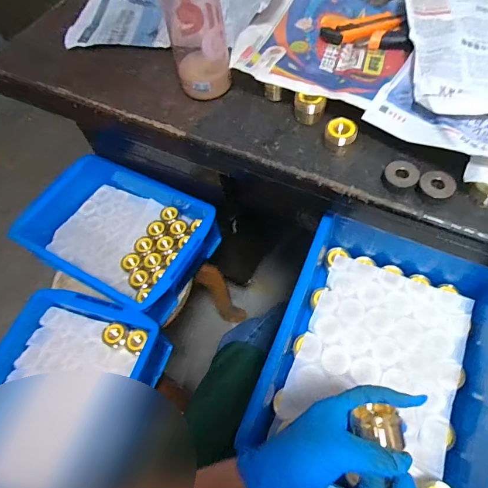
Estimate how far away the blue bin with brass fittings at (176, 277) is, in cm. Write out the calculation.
Edges: (43, 190), (195, 273)
Actual size ≈ 34.9 cm
Apparent size = √((195 - 43)² + (273 - 190)²) = 173 px
Focal length ≈ 380 px
Depth = focal length · actual size / apparent size = 380 · 34.9 / 173 = 76.7 cm
